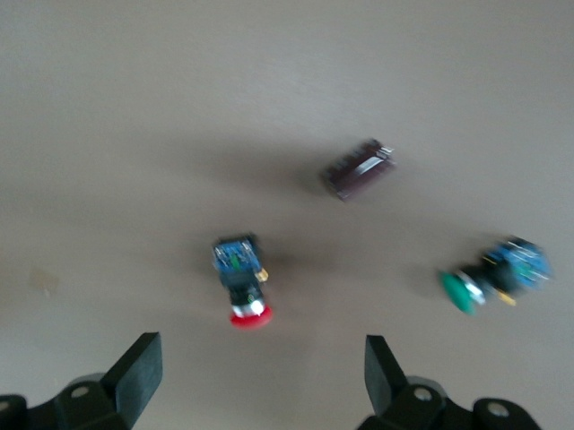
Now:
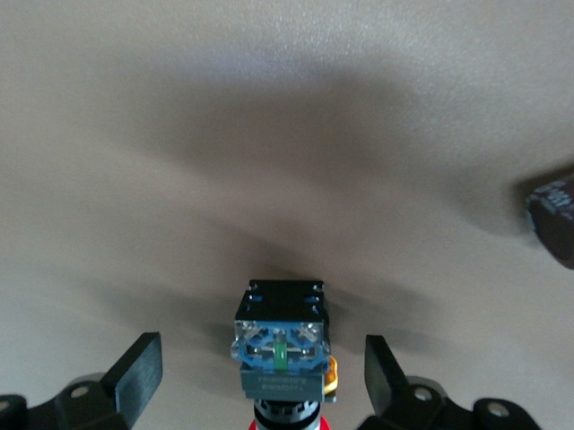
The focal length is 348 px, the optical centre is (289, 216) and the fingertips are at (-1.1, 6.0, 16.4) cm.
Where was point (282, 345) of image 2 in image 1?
[236, 259]
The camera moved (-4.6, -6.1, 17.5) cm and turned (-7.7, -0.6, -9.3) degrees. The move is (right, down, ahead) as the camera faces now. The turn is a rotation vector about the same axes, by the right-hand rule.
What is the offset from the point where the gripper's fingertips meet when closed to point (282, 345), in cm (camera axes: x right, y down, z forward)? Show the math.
Match in image 1: (236, 259)
Lens distortion: small
Corrected for the turn = (236, 259) rotated by (7.7, 0.6, 9.3) degrees = (238, 203)
Parallax in y = 203 - 345 = -142 px
Pixels from centre = 203 - 216 = -13 px
Depth = (focal length × move down - pixels from centre × move ahead) / parallax = (348 × (-6.1) - (-13) × 17.5) / (-142) = (-2122.8 - (-227.5)) / (-142) = -1895.3 / (-142) = 13.3 cm
Right of the camera = (x - centre x) × depth / focal length = (282 - 289) × 13.3 / 348 = -0.3 cm
Down from the camera = (y - centre y) × depth / focal length = (345 - 216) × 13.3 / 348 = 4.9 cm
From the fingertips = (right, down, depth) - fingertips = (-0.3, 4.9, 13.3) - (-1.1, 6.0, 16.4) = (0.8, -1.1, -3.1) cm
Between the fingers? maybe
